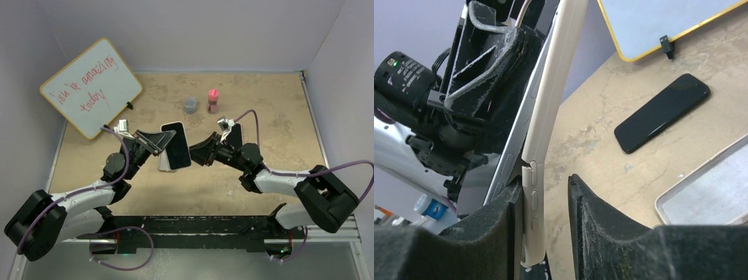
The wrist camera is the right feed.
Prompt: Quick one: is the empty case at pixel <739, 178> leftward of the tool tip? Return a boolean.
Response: false

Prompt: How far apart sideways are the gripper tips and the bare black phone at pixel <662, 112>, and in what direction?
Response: Close to 17.1 cm to the right.

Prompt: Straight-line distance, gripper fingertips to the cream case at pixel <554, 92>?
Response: Close to 5.3 cm.

